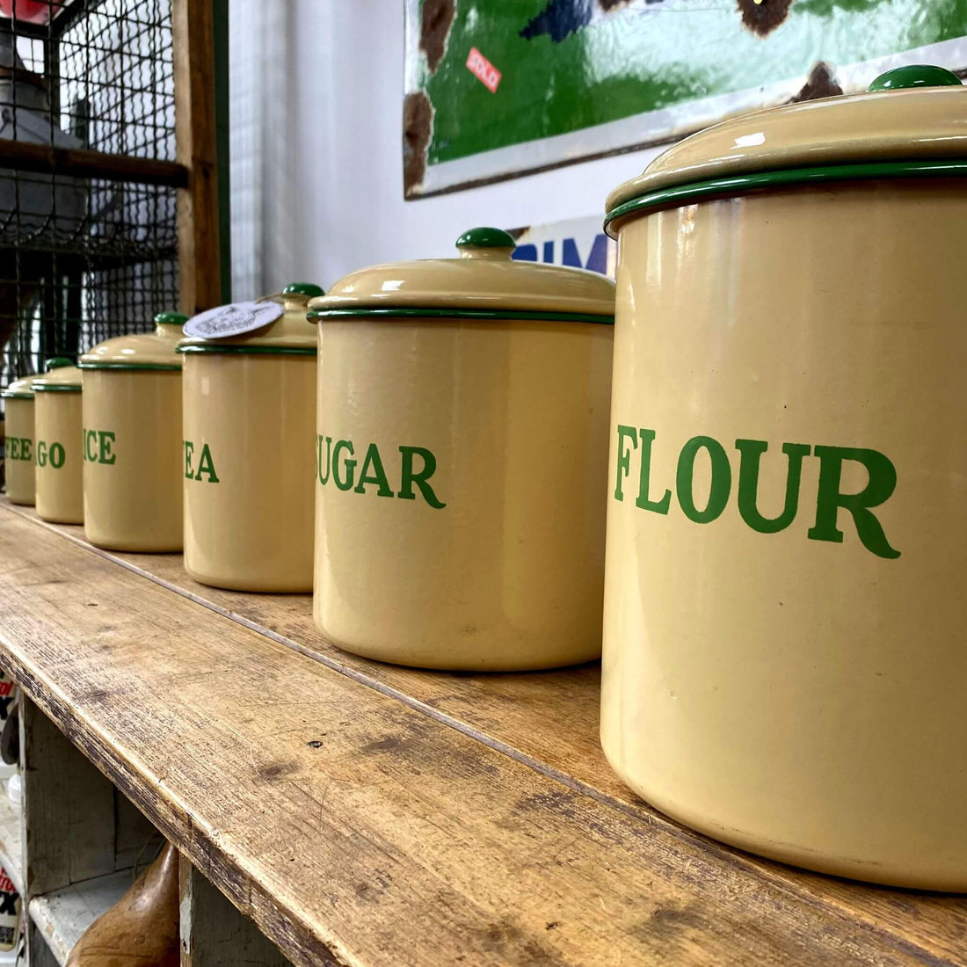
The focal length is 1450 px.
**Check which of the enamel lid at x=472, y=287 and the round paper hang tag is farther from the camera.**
Between the round paper hang tag and the enamel lid at x=472, y=287, the one that lies farther from the camera is the round paper hang tag.

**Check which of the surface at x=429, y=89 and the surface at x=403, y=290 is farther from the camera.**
Between the surface at x=403, y=290 and the surface at x=429, y=89, the one that lies farther from the camera is the surface at x=429, y=89.

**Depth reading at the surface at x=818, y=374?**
The depth at the surface at x=818, y=374 is 556 millimetres.

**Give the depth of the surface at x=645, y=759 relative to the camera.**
The surface at x=645, y=759 is at a depth of 610 millimetres.

